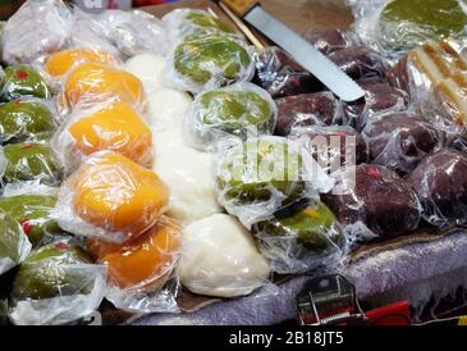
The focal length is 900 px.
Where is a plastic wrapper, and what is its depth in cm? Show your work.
Pixel: (110, 199)
Opposite edges: (56, 205), (168, 192)
Apparent size = √((168 − 56)² + (205 − 192)²) = 113 px
True size ≈ 8.2 cm
Depth = focal length × true size ÷ apparent size = 900 × 8.2 ÷ 113 = 65.3 cm
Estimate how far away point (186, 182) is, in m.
0.723
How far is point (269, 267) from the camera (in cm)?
70.6
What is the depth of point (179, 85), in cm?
83.0
